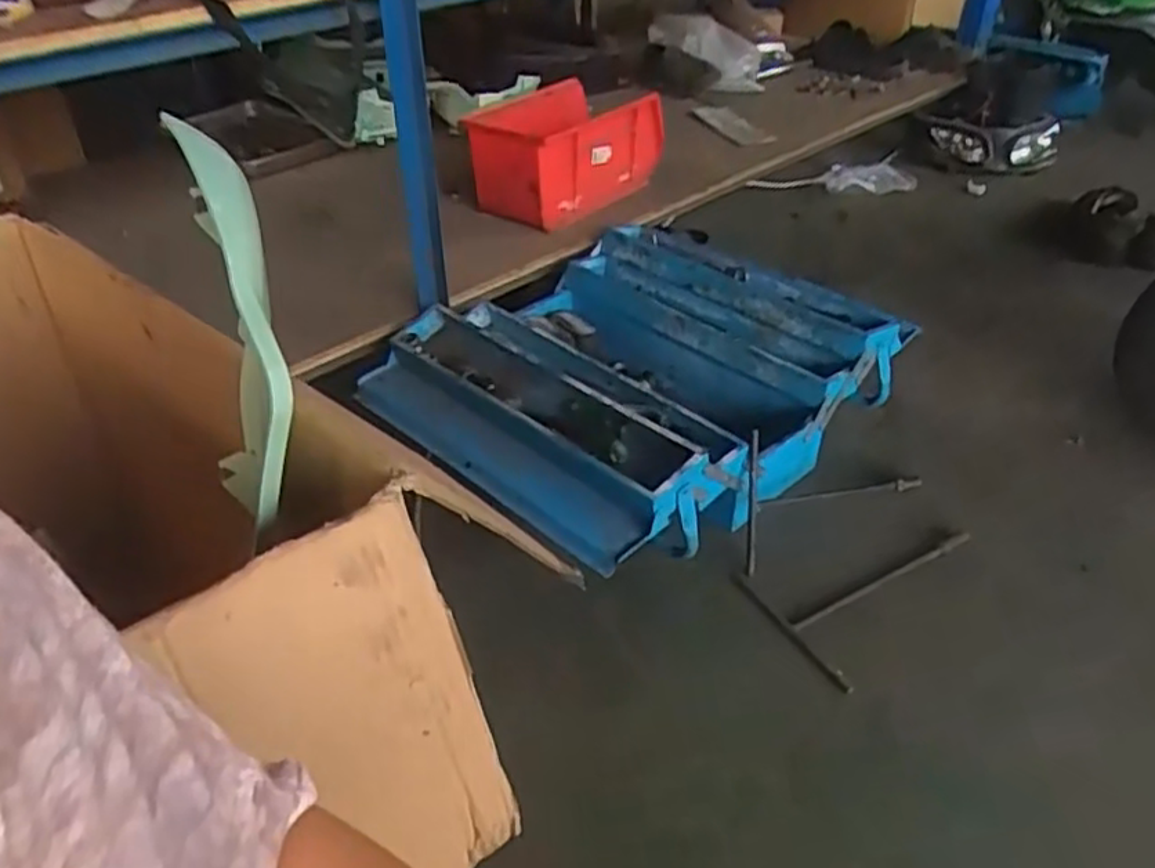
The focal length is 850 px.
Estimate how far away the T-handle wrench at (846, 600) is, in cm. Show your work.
Edge pixels: (964, 531), (841, 692)
Physical span across the view ≈ 24.9 cm
Span in the image = √((964 - 841)² + (692 - 531)²) = 203 px
Distance = focal length · physical span / span in the image = 850 · 24.9 / 203 = 104.3 cm
